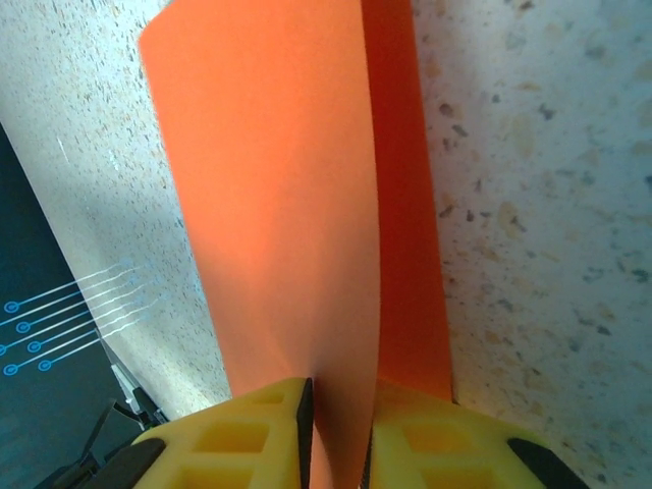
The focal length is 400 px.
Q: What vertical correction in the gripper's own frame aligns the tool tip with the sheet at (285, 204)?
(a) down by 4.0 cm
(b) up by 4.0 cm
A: b
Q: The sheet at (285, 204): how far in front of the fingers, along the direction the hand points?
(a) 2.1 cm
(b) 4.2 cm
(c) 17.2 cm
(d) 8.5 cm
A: a
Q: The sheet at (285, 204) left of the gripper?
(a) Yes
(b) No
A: a
